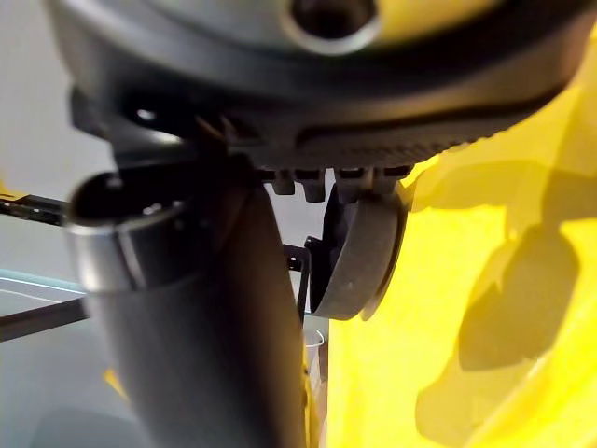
Input: i need the depth for point column 272, row 263
A. 3 cm B. 6 cm
Output: B
Input: What's the distance from my viewpoint to point column 477, row 203?
A. 14 cm B. 29 cm
Output: A
Input: depth from camera for point column 443, row 328
A. 30 cm B. 7 cm C. 14 cm
Output: C
Input: Give me the depth of point column 425, row 326.
A. 16 cm B. 11 cm C. 35 cm D. 23 cm
Output: A
Input: Which lies at the greater depth: point column 252, row 357 or point column 455, row 262?
A. point column 252, row 357 B. point column 455, row 262
Output: B
Input: How far are point column 443, row 328 and point column 455, row 262 from each other?
A. 2 cm B. 10 cm C. 3 cm D. 6 cm
Output: C
Input: How far back from the lens is point column 423, row 125?
A. 12 cm B. 40 cm C. 6 cm D. 21 cm
Output: C
